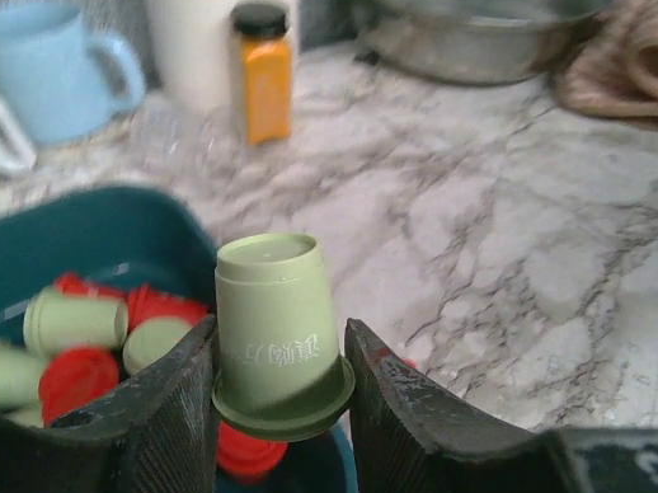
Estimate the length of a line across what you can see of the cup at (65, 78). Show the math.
Physical size ≈ 12.2 cm
Edges: (24, 1), (93, 130)
Size in pixels = √((93 − 24)² + (130 − 1)²) = 146 px
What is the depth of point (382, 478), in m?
0.081
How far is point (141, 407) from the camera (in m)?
0.082
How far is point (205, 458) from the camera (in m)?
0.103
